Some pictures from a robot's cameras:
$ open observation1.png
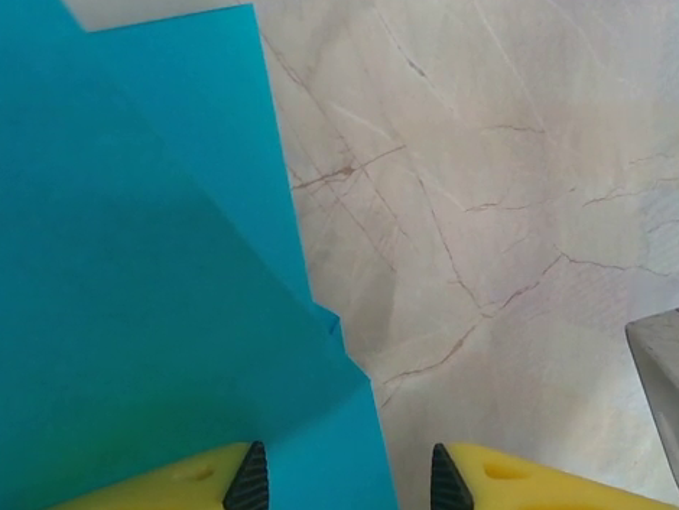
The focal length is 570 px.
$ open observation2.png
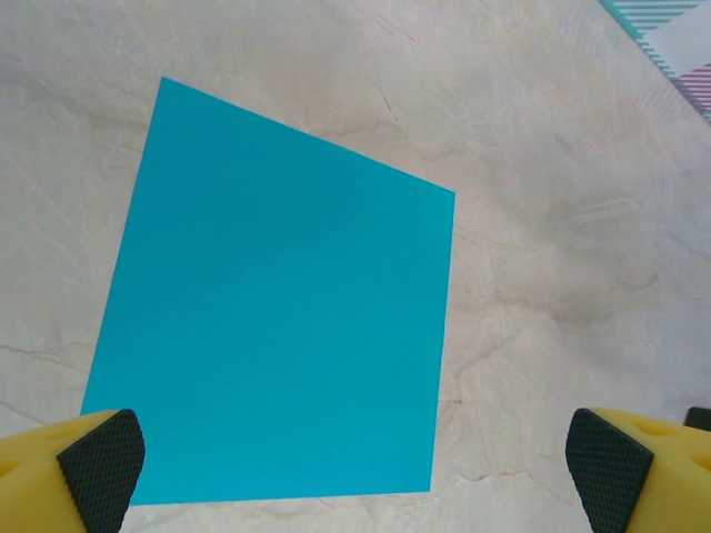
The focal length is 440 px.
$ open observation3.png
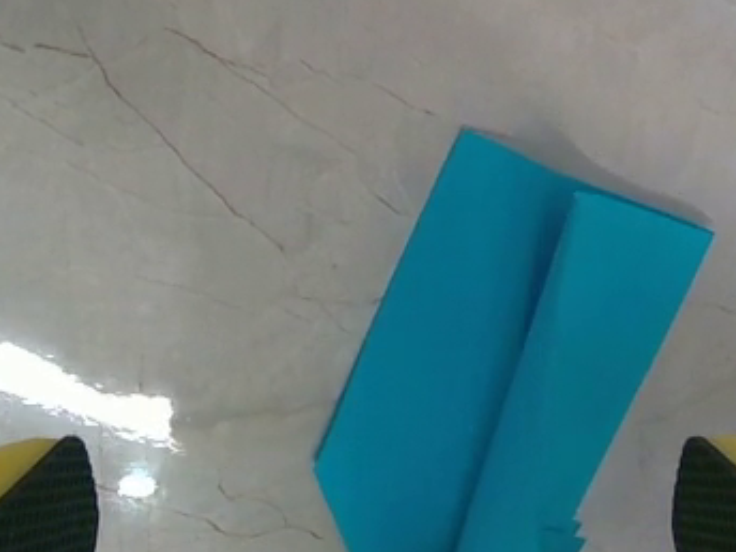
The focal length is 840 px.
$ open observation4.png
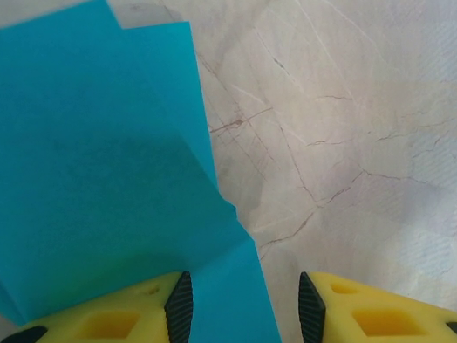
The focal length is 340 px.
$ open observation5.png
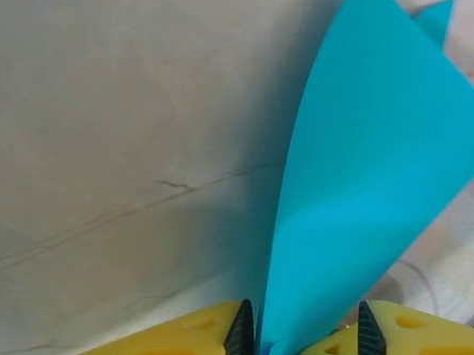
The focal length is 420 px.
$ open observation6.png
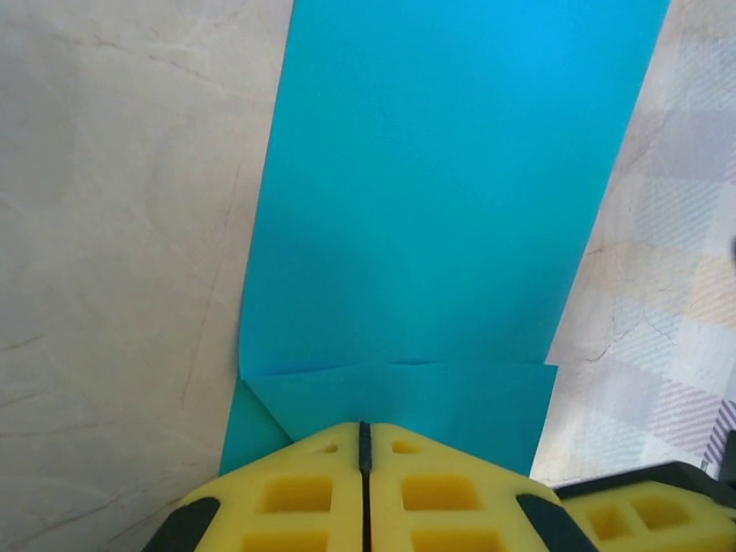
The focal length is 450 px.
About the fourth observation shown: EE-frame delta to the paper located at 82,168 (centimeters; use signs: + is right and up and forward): -3.2, 4.2, -0.8
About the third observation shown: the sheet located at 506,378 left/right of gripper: right
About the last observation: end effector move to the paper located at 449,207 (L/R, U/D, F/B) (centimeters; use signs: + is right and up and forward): 1.7, 4.4, 2.3
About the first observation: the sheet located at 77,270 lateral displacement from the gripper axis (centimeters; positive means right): -3.2
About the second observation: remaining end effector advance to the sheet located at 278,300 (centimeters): 13.2
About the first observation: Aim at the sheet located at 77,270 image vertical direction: up
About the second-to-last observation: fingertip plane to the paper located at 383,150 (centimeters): 3.1
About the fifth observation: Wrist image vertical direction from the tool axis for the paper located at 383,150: up
